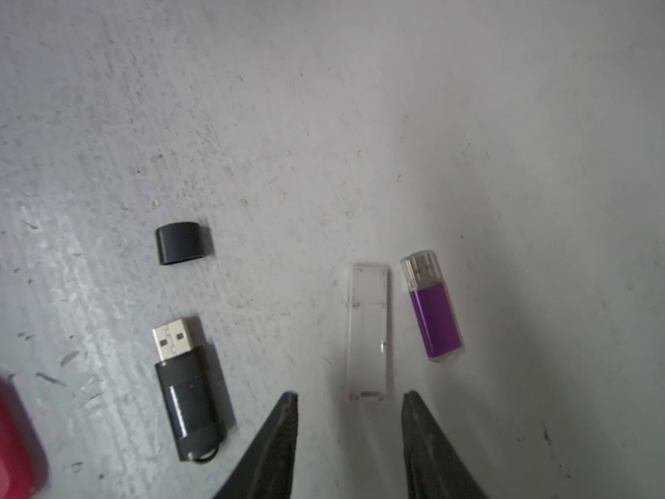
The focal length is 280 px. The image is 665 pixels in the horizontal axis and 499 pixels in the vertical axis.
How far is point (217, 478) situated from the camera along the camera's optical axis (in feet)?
0.39

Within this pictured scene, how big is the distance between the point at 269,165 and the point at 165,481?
12.9 centimetres

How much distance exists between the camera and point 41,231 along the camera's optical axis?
0.398ft

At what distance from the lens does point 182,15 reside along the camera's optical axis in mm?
143

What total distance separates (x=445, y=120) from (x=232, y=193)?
123 mm

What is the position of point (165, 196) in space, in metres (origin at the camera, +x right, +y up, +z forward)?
(-0.074, 0.022, 0.130)

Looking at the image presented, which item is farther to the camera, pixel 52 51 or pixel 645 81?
pixel 645 81

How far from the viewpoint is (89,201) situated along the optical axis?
126mm

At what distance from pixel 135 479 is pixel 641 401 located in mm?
258

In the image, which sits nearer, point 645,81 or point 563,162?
point 563,162

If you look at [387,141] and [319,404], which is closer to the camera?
[319,404]

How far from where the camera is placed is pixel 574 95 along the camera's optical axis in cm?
17.8

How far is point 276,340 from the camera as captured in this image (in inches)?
5.07

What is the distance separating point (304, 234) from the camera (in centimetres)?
13.7

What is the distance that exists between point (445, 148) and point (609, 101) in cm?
13.7

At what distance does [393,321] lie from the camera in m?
0.14

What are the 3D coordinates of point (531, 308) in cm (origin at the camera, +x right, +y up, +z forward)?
(11.1, -3.0, 15.1)
